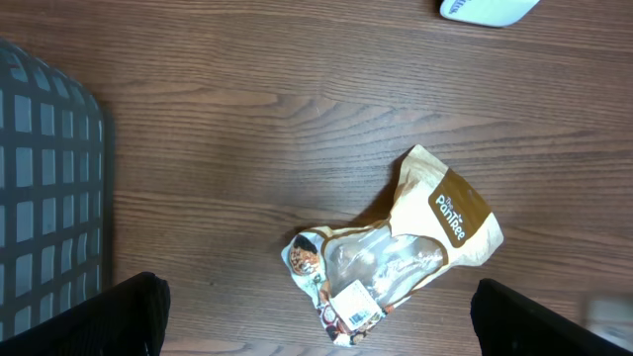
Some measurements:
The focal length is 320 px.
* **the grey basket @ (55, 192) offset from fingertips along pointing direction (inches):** 5
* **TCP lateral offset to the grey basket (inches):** left: 8
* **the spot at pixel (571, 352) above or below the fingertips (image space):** below
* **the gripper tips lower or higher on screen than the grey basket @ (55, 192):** lower
